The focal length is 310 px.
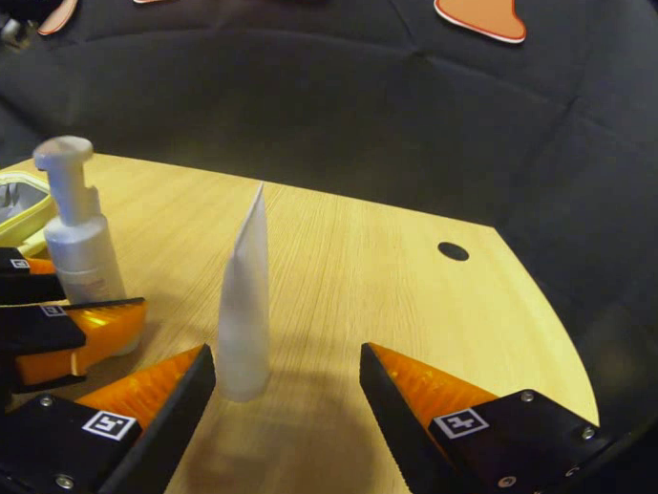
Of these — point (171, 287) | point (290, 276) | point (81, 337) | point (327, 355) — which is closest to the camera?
point (81, 337)

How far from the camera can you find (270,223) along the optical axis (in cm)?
43.9

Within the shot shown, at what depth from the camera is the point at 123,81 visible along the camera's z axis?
424mm

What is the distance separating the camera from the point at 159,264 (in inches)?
12.32

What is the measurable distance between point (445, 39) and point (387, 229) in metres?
0.37

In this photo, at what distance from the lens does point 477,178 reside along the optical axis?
1.688 feet

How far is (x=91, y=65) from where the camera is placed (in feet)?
1.25

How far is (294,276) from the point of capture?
0.35m

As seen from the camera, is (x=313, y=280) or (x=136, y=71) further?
(x=136, y=71)

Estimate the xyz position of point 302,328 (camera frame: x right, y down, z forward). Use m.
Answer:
(-0.023, 0.087, 0.280)

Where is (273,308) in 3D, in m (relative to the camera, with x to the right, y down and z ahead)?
(-0.053, 0.069, 0.295)

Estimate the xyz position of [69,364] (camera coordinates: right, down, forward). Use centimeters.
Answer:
(-13.8, 8.1, 11.3)

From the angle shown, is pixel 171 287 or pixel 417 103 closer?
pixel 171 287

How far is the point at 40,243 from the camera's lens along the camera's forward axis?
0.705ft

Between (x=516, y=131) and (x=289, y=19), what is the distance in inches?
17.18

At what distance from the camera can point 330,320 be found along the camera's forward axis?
0.30 meters

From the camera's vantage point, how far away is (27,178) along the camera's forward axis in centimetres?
27.1

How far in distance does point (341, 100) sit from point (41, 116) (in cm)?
75.9

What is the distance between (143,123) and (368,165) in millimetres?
462

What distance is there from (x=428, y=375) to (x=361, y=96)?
0.46 meters

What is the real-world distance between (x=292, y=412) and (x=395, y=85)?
0.50 m

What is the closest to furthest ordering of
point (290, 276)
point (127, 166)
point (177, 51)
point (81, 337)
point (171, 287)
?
point (81, 337), point (171, 287), point (290, 276), point (177, 51), point (127, 166)

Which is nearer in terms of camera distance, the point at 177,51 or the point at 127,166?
the point at 177,51
